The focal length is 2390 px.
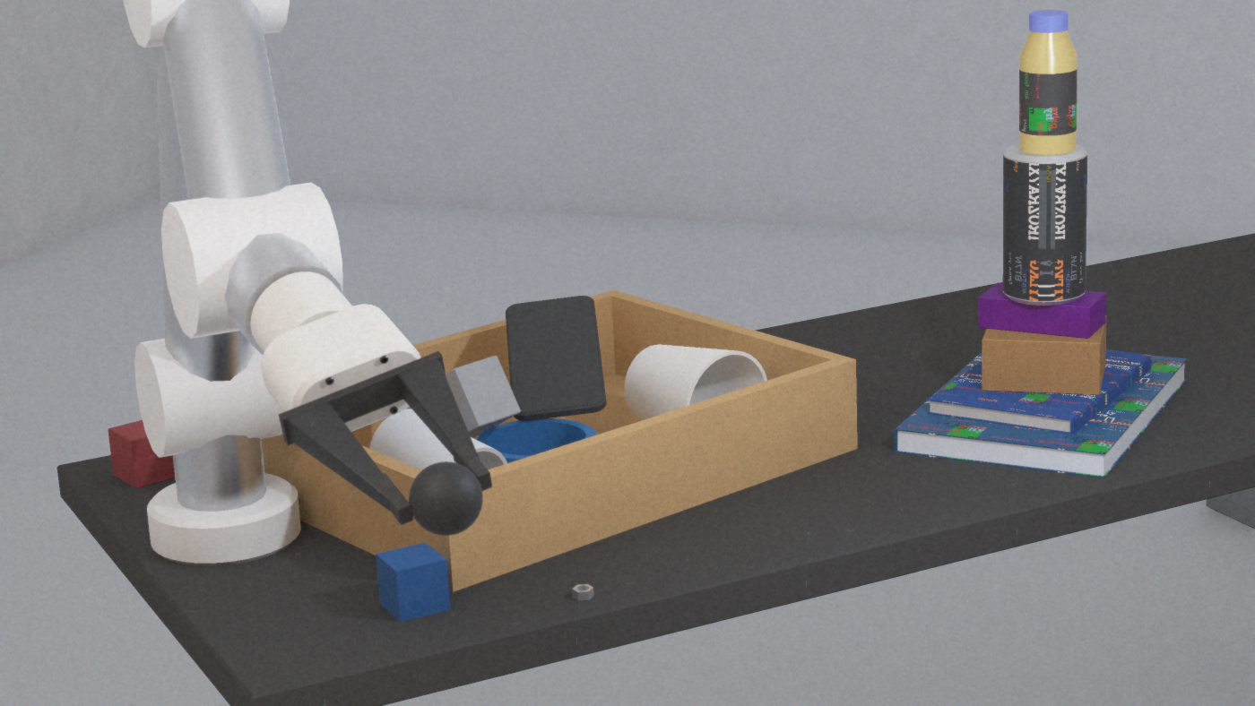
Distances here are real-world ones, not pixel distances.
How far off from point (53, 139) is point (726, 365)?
392.1 cm

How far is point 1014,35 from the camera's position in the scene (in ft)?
16.793

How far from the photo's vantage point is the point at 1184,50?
16.393ft

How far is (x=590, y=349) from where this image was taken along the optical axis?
190.8 cm

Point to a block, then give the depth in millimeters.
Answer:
(412, 581), 1620 millimeters

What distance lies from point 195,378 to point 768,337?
0.493 m

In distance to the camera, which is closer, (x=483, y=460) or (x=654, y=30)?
(x=483, y=460)

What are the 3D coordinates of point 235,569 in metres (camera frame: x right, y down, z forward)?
(-0.283, 0.156, 1.726)

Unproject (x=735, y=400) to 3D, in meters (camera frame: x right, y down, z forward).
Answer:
(0.082, 0.036, 1.810)

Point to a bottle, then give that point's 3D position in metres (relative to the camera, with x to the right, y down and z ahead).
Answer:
[1048,86], at (0.328, -0.208, 1.862)

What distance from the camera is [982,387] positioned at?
193.2 cm

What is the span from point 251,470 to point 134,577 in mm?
123

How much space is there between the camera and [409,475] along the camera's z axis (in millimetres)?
1681

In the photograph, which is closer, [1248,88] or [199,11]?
[199,11]

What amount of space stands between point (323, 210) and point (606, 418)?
22.37 inches

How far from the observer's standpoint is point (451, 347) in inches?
78.28

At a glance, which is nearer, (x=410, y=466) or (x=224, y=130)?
(x=224, y=130)

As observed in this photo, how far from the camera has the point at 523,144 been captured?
562.3cm

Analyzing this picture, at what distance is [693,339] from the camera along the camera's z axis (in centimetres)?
201.8
